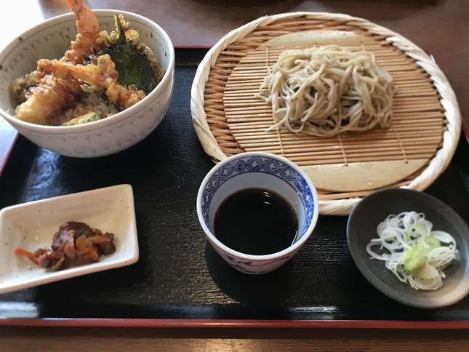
between the woven bamboo basket and the bowl rim at x=254, y=256 which is further from camera
woven bamboo basket

Of the soba noodle and the point at x=332, y=283, which one is farther from the camera?
soba noodle

camera to the point at x=355, y=230 distance pls
[meters]
0.35

